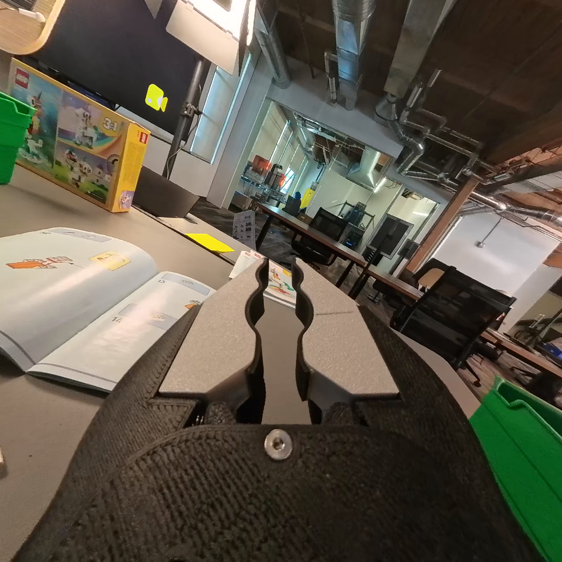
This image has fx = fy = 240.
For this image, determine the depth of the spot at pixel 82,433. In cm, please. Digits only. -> 12.2
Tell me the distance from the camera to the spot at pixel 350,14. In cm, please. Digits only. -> 238.2
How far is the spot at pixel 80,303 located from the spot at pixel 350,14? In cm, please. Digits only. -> 359.4
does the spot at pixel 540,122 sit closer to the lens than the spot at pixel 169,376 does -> No
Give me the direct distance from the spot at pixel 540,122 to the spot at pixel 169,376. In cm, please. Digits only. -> 467.0
